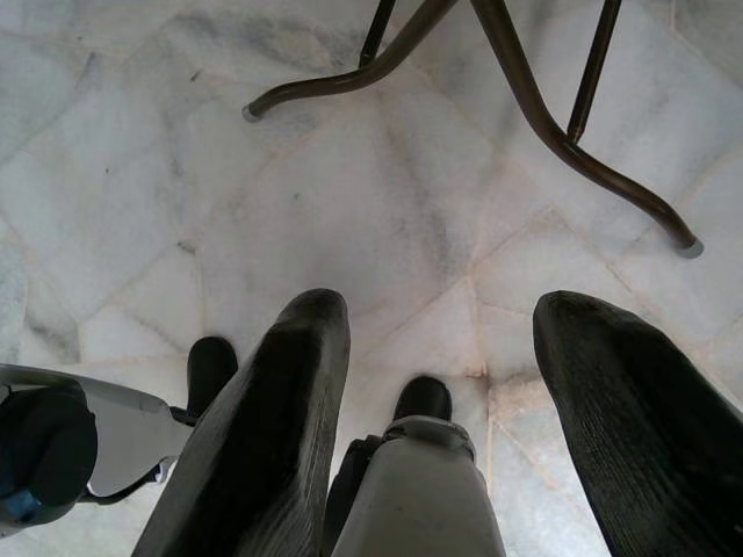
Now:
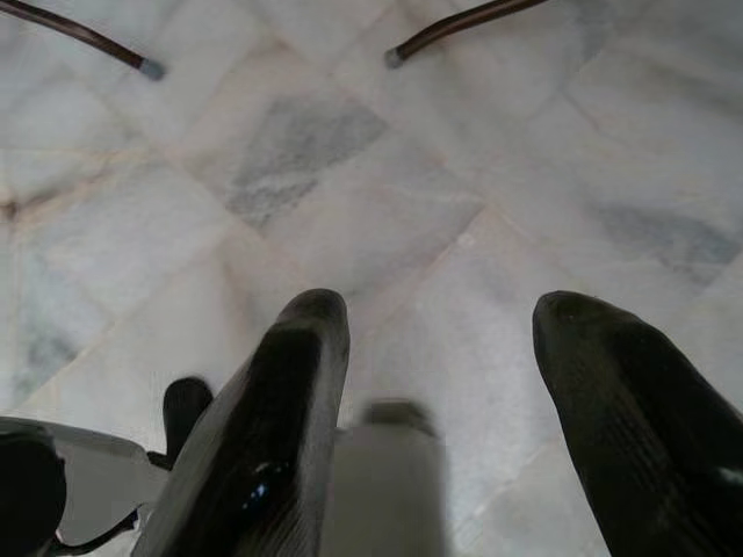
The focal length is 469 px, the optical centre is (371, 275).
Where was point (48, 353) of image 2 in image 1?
hidden
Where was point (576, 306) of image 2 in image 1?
on the gripper
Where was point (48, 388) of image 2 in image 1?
hidden
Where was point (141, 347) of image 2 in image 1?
hidden
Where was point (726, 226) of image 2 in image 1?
out of view
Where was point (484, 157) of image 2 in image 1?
hidden
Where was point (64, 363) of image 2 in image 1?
hidden
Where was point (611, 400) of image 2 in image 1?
on the gripper
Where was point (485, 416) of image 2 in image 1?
out of view
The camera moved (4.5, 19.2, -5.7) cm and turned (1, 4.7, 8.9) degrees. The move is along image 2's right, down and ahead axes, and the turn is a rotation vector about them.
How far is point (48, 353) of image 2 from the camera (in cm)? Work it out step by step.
Match in image 1: hidden, so can't triangulate
Depth by eye ≈ 68.1 cm
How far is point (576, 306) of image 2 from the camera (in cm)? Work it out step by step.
Match in image 1: it moves with the camera, so can't triangulate
Depth by eye ≈ 8.7 cm
